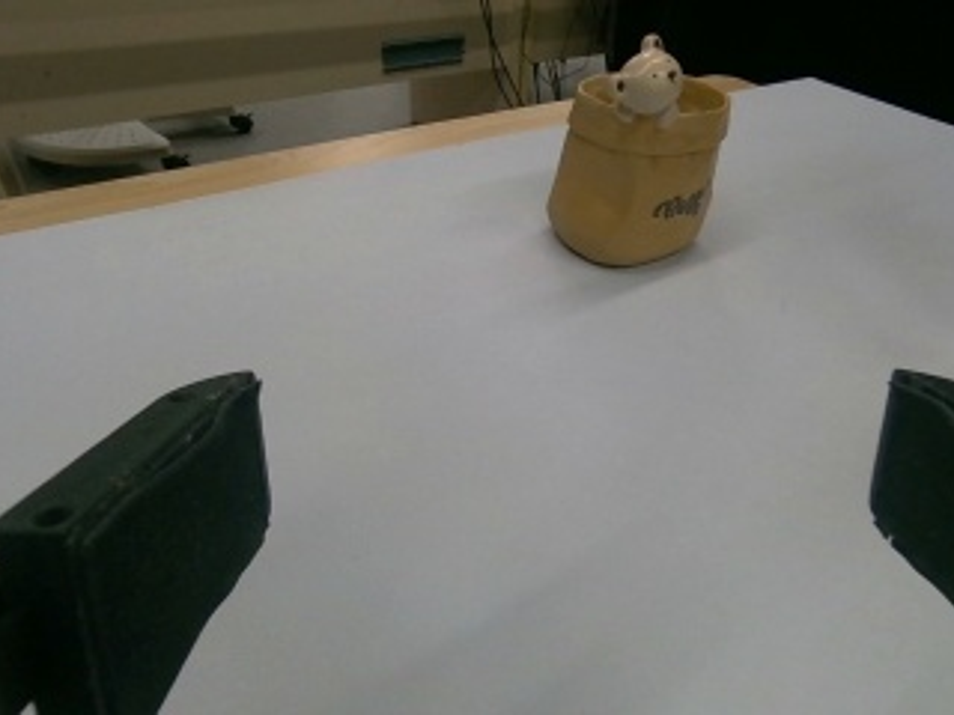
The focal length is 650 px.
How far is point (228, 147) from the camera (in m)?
1.95
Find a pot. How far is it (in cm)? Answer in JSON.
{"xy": [636, 171], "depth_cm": 30.0}
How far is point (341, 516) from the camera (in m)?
0.21
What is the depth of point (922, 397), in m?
0.08
